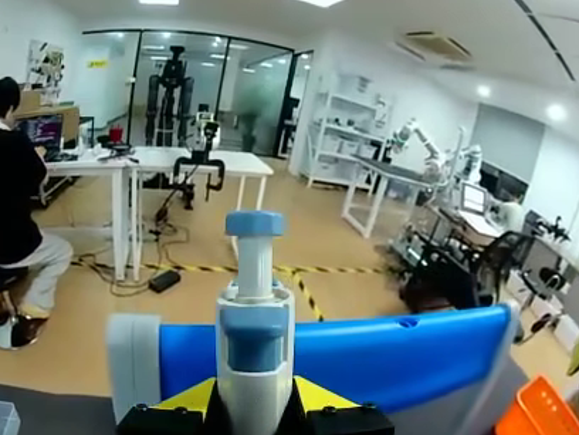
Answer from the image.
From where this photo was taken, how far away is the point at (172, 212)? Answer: 268 cm
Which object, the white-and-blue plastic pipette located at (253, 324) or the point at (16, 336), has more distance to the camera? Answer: the point at (16, 336)
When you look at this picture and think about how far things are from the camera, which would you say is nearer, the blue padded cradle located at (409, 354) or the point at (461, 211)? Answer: the blue padded cradle located at (409, 354)
